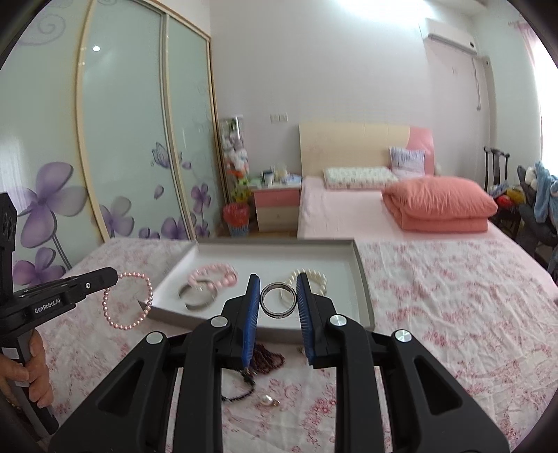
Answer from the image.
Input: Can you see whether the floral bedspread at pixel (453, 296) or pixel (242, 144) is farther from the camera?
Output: Pixel (242, 144) is more distant.
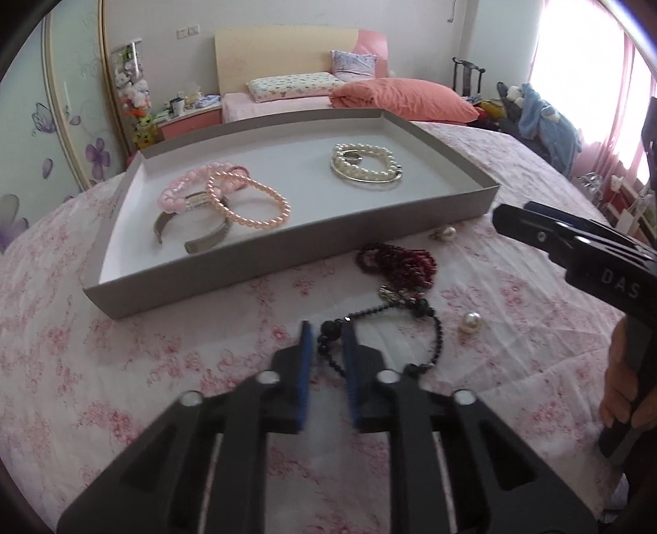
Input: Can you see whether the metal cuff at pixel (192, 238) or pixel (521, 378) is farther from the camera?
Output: The metal cuff at pixel (192, 238) is more distant.
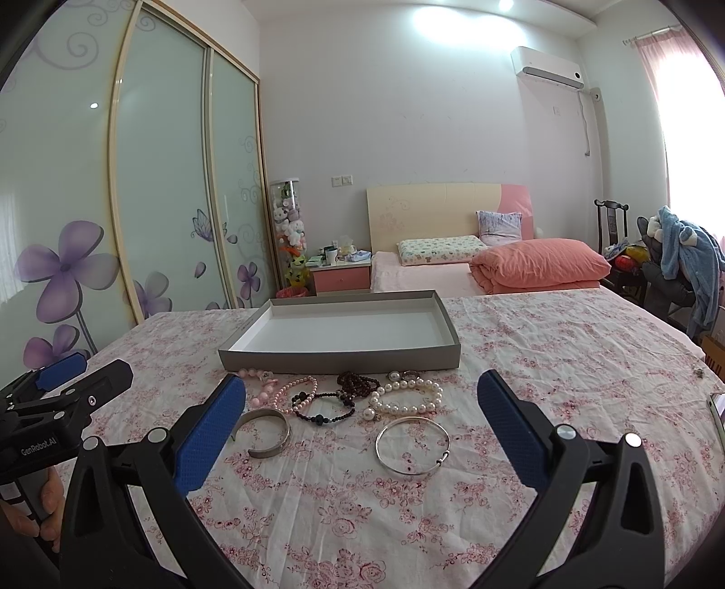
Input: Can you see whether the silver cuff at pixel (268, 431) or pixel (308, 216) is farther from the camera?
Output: Pixel (308, 216) is more distant.
